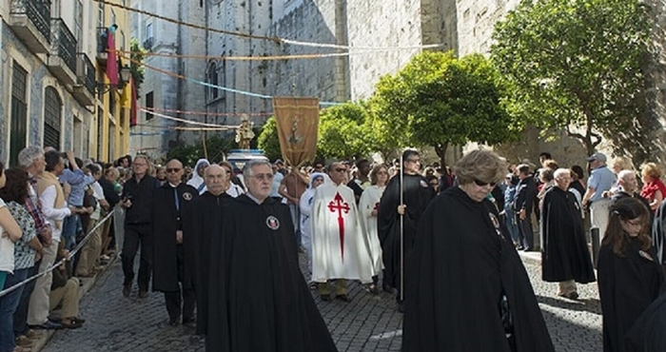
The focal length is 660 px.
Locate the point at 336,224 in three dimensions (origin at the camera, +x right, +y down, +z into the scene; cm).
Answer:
(4, 60, 823)

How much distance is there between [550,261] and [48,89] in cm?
1137

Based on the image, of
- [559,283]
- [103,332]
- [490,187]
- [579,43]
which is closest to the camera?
[490,187]

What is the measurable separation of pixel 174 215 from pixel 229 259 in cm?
295

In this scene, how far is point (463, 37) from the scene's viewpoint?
854 inches

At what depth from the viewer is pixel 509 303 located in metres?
3.43

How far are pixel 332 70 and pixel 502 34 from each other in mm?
25473

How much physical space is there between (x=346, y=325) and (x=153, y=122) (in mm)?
52897

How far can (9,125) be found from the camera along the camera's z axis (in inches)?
438

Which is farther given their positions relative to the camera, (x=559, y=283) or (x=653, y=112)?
(x=653, y=112)

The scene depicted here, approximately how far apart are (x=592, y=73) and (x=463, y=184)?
883 centimetres

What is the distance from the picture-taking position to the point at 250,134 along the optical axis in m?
32.2

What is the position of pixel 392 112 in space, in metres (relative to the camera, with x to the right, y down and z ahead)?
(1.58, -1.69, 17.55)

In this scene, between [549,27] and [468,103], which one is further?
[468,103]

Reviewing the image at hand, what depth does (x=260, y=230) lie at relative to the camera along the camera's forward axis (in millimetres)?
4305

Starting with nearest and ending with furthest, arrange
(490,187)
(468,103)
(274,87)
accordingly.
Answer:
(490,187) → (468,103) → (274,87)

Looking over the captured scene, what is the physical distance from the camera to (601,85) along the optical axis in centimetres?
1218

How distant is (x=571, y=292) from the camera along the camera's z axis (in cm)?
773

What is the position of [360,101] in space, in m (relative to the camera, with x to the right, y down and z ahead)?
(1.21, -3.34, 29.47)

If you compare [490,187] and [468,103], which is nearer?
[490,187]

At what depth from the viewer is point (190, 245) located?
20.5ft

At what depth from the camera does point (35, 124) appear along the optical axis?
13.1 meters

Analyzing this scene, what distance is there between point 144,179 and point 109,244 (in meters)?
4.18
